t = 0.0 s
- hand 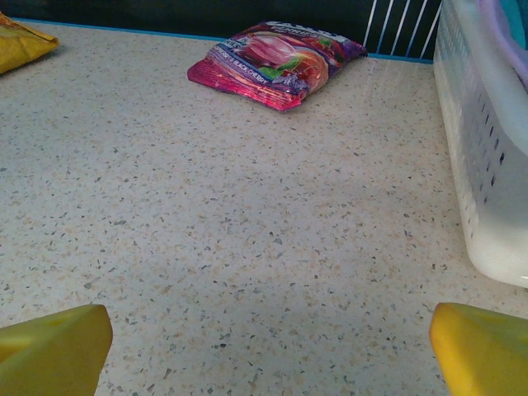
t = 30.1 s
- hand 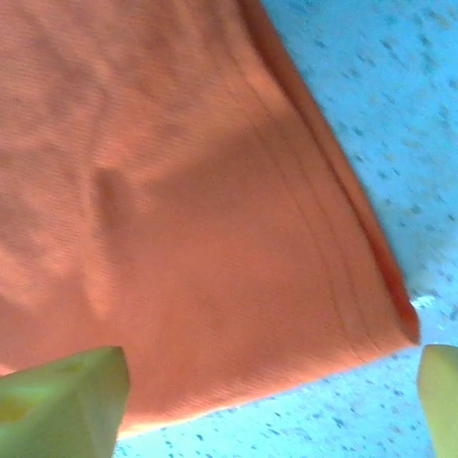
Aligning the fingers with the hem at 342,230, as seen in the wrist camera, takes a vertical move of 0.013 metres up.
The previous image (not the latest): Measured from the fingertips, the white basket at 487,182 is 0.136 metres away.
